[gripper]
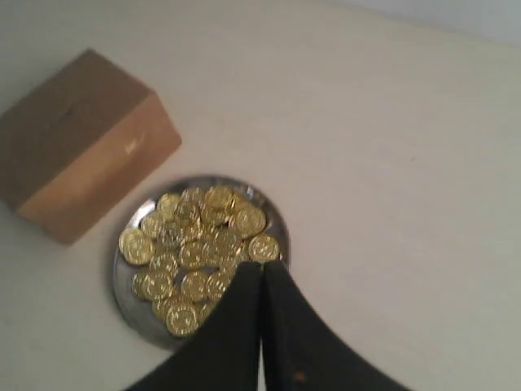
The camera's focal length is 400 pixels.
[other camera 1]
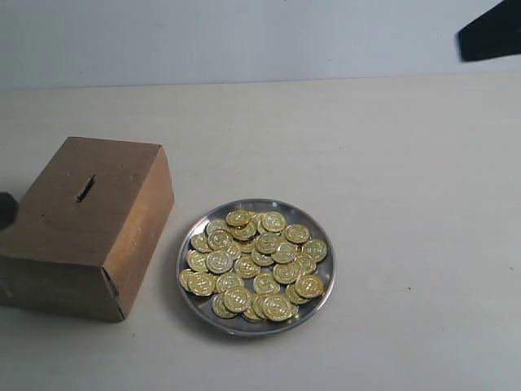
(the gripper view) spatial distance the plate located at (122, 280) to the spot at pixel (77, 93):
8.8 inches
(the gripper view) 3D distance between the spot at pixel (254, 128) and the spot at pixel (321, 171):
4.4 inches
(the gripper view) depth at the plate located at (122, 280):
17.8 inches
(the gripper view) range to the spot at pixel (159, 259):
18.1 inches
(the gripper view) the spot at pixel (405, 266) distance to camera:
16.5 inches
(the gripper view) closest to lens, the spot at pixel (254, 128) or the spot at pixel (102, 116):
the spot at pixel (102, 116)
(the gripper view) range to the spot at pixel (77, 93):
18.8 inches
